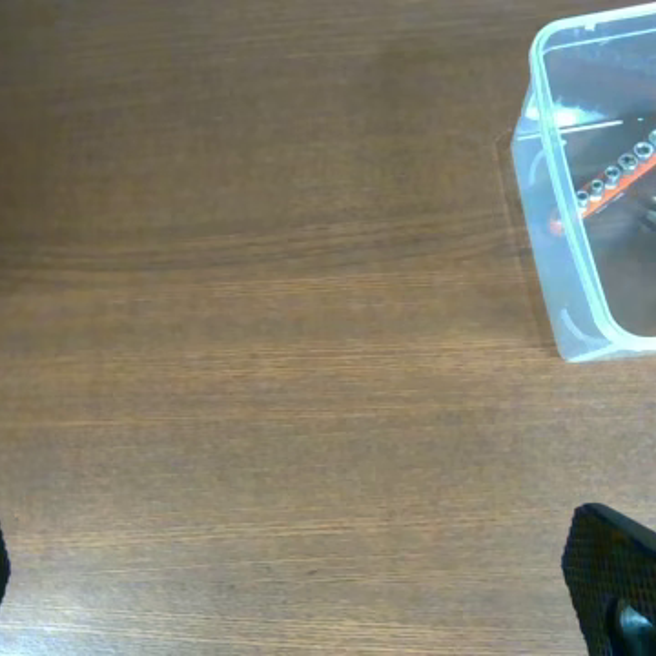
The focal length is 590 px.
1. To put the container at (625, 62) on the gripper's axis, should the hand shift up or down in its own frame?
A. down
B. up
B.
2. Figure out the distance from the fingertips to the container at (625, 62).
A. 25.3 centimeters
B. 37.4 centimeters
B.
